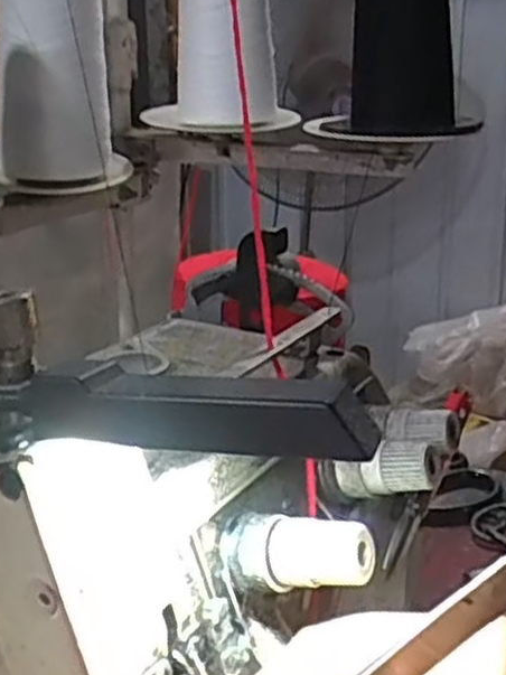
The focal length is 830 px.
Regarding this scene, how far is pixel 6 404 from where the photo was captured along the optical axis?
21.9cm

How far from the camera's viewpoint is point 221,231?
6.833ft

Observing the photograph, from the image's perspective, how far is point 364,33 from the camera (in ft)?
1.985

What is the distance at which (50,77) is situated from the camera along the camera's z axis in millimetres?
558

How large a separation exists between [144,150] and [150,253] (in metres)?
1.584

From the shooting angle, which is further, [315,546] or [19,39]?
[19,39]

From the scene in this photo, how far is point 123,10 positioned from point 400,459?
1.591 ft

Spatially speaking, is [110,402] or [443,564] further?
[443,564]

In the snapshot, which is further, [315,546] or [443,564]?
[443,564]

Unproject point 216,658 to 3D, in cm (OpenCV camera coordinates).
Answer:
(-1.1, 9.5, 25.2)

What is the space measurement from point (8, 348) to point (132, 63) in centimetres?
49.7

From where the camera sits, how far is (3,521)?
20.9 cm

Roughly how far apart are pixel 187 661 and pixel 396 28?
19.47 inches

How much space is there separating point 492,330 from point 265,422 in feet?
5.874

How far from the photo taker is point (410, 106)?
644 millimetres

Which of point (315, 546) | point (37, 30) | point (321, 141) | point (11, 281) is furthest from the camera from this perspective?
point (11, 281)

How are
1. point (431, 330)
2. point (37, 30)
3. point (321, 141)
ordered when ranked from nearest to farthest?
point (37, 30), point (321, 141), point (431, 330)

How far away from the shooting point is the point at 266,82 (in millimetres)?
635

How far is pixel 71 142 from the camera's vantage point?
57.8cm

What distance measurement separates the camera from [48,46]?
21.58 inches

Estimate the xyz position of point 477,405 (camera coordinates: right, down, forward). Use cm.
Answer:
(52.8, 15.9, 200.3)

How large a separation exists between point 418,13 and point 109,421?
497 mm

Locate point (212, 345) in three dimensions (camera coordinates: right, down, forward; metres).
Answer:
(-0.019, 0.003, 0.380)
